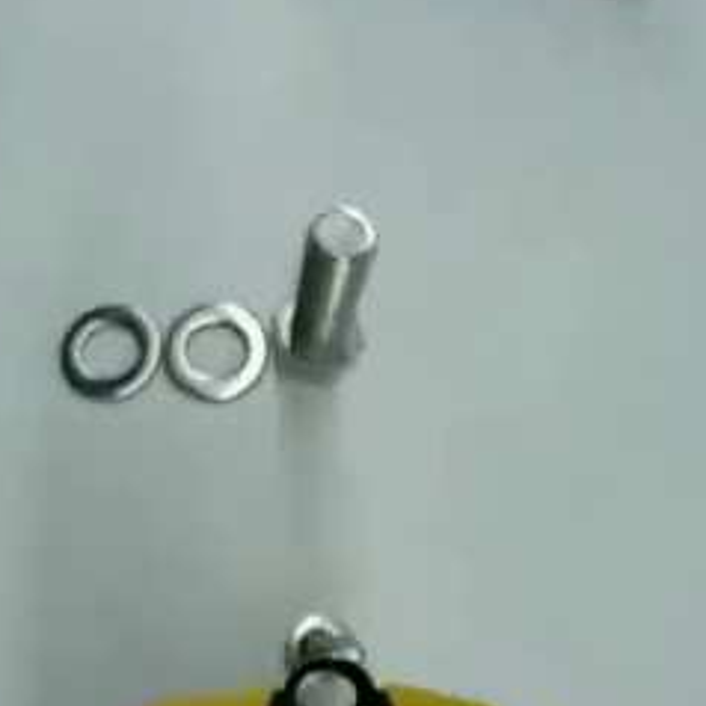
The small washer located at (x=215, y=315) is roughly 3.5 centimetres across.
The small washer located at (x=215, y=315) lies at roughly 21.9 centimetres from the camera.
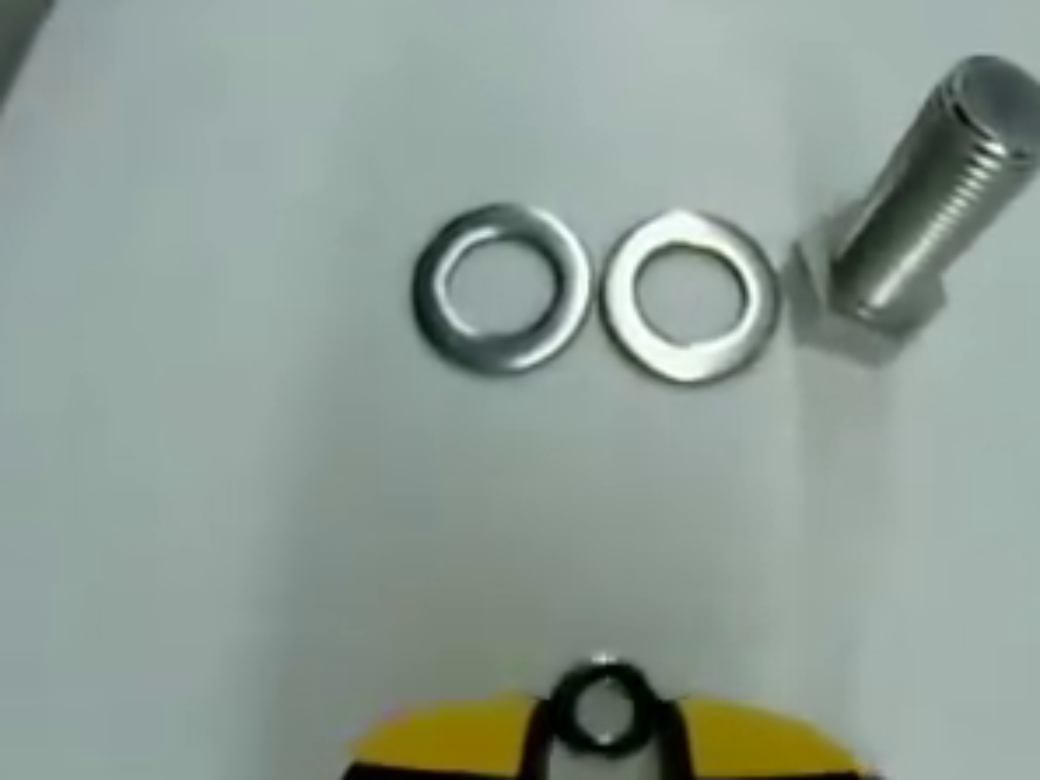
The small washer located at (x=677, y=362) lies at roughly 13.9 centimetres from the camera.
